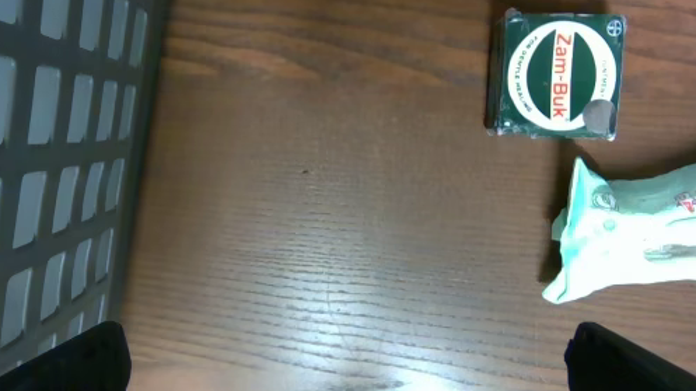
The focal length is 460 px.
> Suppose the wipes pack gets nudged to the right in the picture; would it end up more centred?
no
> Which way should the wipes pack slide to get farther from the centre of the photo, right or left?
right
